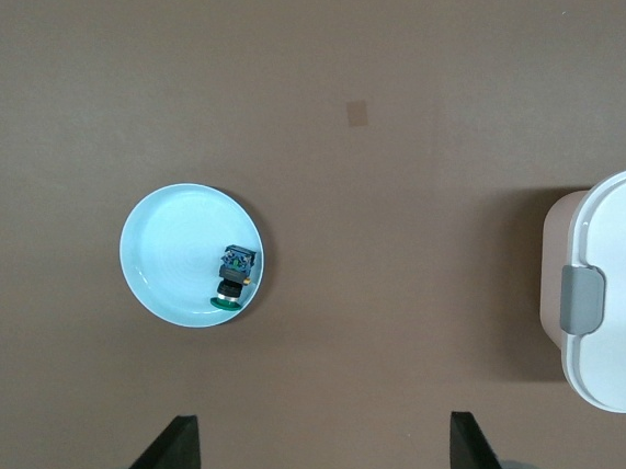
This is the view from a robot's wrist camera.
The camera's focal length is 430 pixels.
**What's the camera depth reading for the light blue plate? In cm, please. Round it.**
55cm

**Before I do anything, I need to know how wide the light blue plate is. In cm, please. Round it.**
18cm

